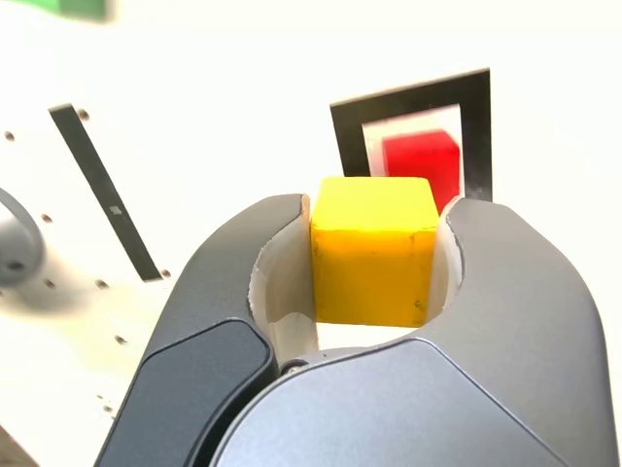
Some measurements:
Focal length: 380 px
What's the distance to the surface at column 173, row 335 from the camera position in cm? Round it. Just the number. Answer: 7
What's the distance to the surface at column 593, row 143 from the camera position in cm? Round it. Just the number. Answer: 24
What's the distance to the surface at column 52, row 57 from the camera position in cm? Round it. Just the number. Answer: 24
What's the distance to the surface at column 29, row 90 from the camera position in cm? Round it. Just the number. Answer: 26
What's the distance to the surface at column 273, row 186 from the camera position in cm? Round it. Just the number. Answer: 27
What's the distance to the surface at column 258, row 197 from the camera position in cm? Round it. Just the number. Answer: 28
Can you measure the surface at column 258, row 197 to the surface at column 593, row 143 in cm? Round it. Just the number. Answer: 22
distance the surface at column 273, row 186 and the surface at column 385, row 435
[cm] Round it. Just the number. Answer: 23
